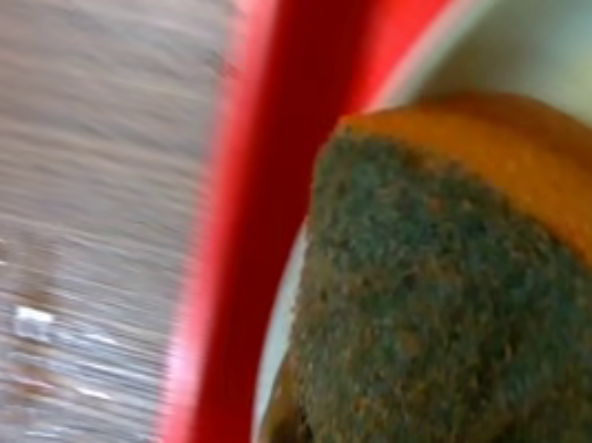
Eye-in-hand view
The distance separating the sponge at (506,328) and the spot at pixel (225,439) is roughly 7 cm.
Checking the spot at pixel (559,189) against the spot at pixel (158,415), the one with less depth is the spot at pixel (559,189).
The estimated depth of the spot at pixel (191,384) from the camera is 12 cm.
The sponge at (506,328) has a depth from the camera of 7 cm.
